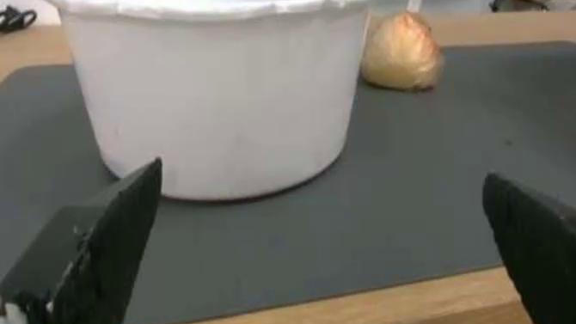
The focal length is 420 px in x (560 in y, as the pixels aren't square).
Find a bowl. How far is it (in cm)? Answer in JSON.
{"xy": [217, 70], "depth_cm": 22.8}
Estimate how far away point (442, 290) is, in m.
0.221
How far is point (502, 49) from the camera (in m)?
0.618
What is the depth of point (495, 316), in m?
0.215
